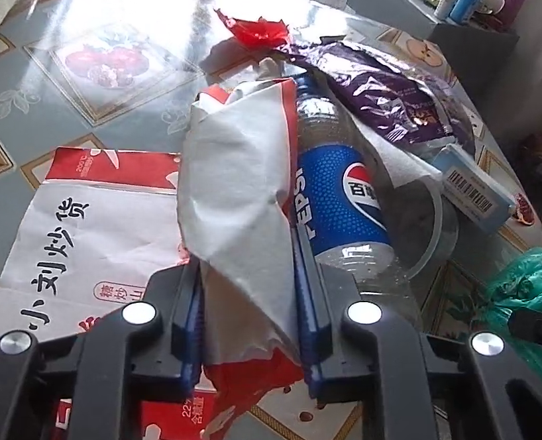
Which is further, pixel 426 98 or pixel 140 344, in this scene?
pixel 426 98

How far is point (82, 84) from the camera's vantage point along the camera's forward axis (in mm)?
320

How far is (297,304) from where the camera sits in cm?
9.1

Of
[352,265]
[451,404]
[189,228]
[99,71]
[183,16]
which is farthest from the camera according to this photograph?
[183,16]

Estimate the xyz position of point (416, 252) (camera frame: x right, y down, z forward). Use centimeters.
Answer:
(10.1, 2.6, 27.3)

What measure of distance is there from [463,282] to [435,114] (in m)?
0.146

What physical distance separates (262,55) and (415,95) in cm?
19.6

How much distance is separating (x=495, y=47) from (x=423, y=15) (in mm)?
419

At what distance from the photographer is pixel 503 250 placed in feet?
1.187

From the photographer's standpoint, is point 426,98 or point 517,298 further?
point 426,98

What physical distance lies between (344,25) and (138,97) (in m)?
0.352

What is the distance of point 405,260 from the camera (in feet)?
0.874

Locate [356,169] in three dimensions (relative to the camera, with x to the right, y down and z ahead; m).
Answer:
(0.056, -0.032, 0.262)

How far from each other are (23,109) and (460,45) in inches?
45.52

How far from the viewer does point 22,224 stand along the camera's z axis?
232 millimetres

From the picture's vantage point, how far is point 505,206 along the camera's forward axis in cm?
25.2

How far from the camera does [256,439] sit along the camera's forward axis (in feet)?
0.693

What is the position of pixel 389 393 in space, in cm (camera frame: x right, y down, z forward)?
(1.9, 2.9, 6.1)

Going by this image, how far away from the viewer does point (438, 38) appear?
3.142ft

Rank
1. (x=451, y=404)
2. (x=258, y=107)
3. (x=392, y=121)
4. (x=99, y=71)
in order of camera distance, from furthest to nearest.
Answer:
(x=99, y=71), (x=392, y=121), (x=258, y=107), (x=451, y=404)

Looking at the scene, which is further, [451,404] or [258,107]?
[258,107]

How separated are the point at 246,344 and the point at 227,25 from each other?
1.278ft

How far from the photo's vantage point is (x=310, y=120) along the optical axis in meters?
0.292
